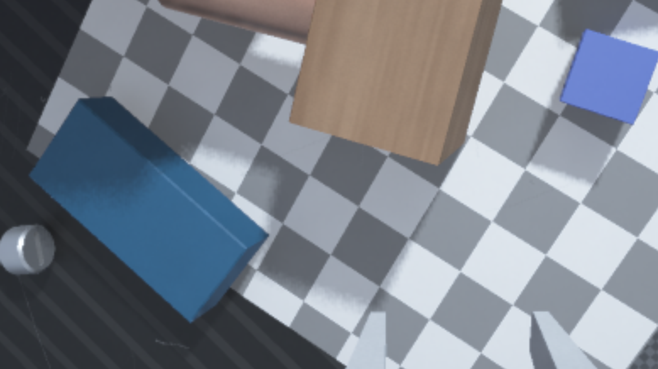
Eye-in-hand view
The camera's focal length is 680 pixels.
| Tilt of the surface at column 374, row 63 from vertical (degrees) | 90 |
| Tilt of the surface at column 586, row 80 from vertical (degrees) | 90 |
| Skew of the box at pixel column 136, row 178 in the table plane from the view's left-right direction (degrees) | 38 |
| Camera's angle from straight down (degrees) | 21 |
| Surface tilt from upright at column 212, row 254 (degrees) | 90 |
